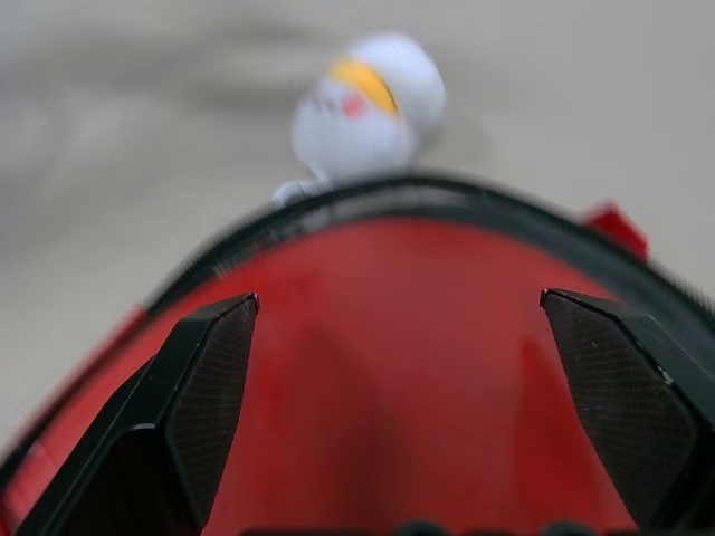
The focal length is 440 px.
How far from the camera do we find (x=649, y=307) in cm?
12.1

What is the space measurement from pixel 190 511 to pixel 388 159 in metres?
0.139

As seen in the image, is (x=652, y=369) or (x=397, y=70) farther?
(x=397, y=70)

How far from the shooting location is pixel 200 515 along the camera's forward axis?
0.068 metres

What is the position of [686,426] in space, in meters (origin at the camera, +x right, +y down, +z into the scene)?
(0.046, 0.022, 0.060)

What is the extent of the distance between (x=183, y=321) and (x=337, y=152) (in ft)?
0.367

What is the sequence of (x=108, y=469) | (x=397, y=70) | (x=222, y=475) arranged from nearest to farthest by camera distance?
(x=108, y=469), (x=222, y=475), (x=397, y=70)

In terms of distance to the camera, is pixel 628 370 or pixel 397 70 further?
pixel 397 70

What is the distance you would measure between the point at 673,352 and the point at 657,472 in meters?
0.018

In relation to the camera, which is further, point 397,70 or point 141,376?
point 397,70

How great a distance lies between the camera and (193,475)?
67 millimetres

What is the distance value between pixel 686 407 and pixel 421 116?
144 millimetres

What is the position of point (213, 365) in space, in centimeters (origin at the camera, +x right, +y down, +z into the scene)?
(-2.4, 1.7, 7.7)

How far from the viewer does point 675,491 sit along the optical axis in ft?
0.202

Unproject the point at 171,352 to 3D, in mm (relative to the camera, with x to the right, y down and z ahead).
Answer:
(-29, 14, 71)

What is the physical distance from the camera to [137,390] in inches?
2.50

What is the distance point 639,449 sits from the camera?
6.9 cm

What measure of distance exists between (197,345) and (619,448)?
0.241 ft

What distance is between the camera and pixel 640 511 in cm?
6.8

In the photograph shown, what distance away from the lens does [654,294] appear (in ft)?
0.407

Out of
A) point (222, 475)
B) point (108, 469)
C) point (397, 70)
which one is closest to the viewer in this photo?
point (108, 469)

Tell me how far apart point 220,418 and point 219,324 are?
0.055 ft

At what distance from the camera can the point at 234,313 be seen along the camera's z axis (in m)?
0.089
